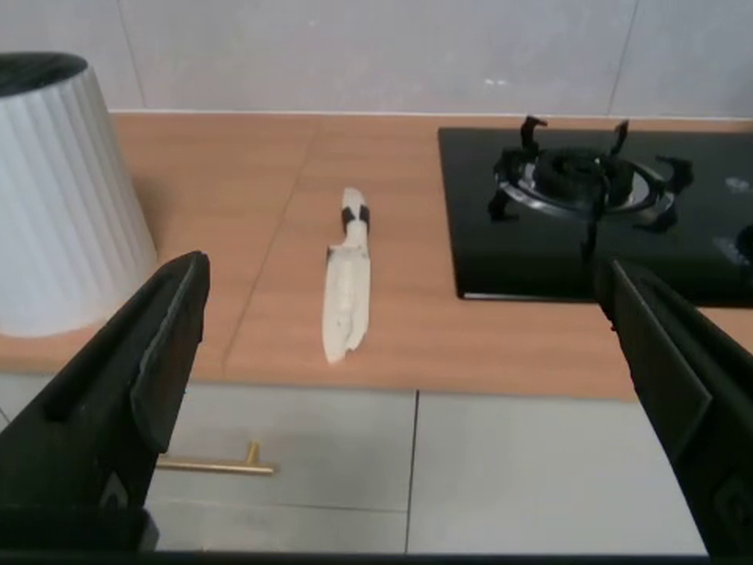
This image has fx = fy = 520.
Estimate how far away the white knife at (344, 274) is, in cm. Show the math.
True span ~ 4.0 cm
Edge pixels: (327, 274), (370, 276)
Span in pixels = sqrt((370 - 327)**2 + (276 - 274)**2) = 43 px
Depth = focal length * true span / span in pixels = 520 * 4.0 / 43 = 48.4 cm
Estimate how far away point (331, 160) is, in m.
0.688
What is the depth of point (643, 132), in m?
0.769
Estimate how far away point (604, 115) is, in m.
0.855
